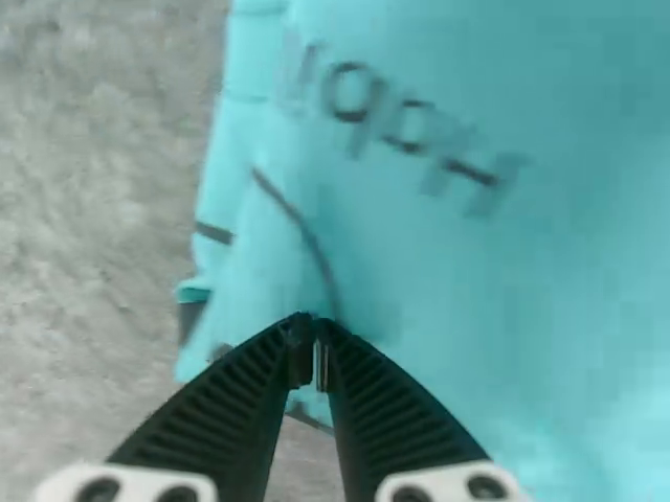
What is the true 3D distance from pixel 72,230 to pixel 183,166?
approx. 4.9 cm
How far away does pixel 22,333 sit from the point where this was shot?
approx. 18.7 cm
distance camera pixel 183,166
approx. 15.2 cm
